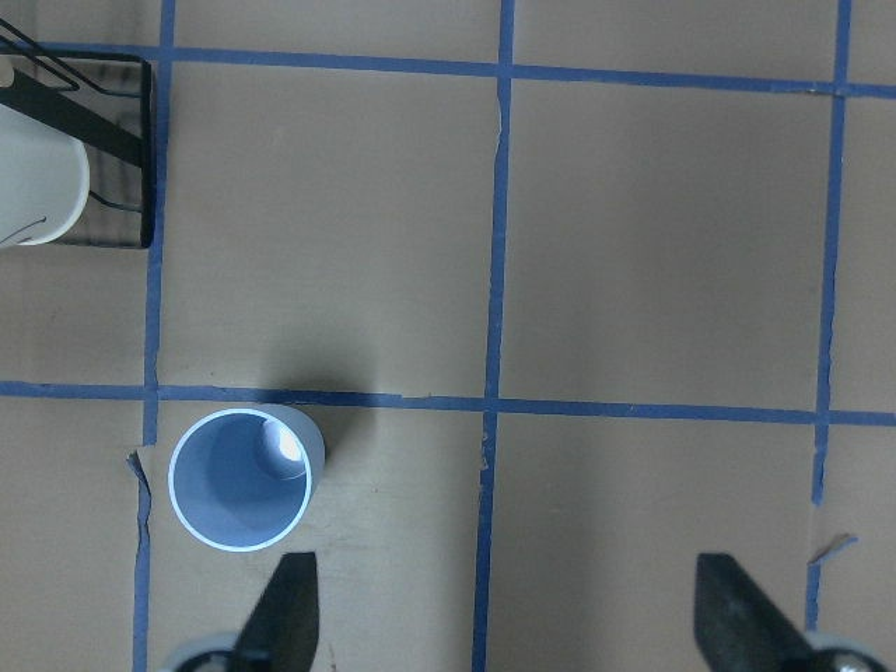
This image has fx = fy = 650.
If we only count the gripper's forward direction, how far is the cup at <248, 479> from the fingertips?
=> 280 mm
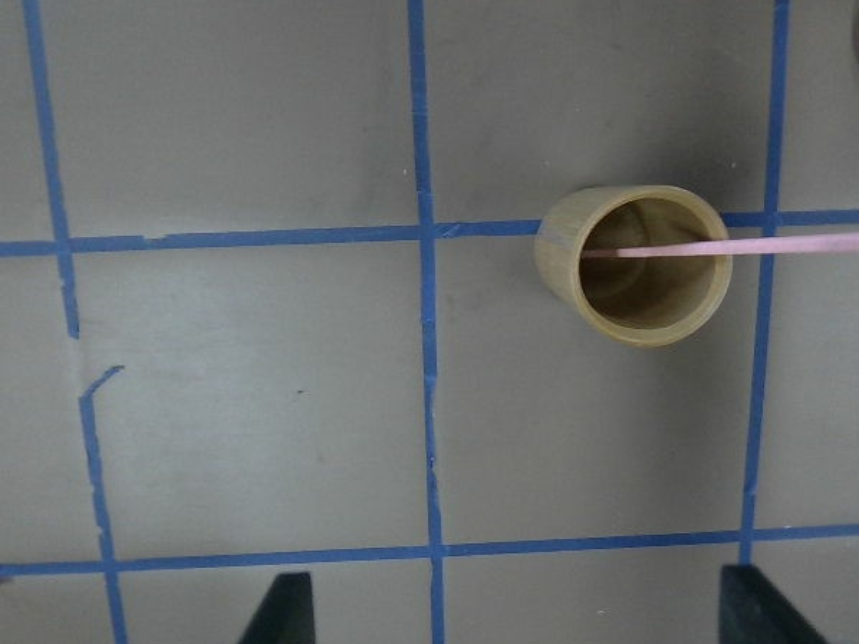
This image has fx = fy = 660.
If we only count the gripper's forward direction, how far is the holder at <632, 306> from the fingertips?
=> 264 mm
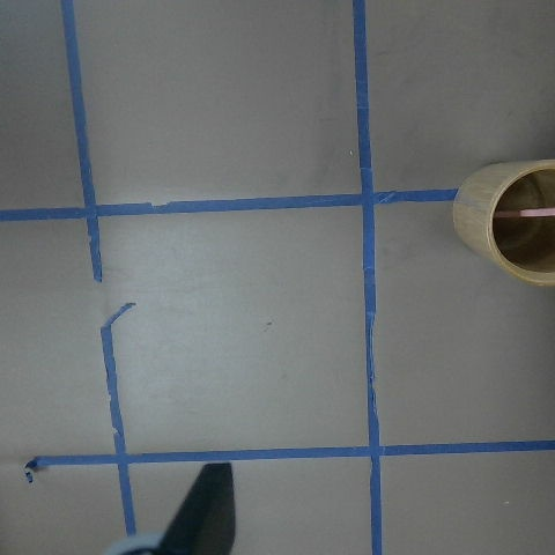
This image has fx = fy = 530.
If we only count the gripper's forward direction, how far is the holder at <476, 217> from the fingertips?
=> 224 mm
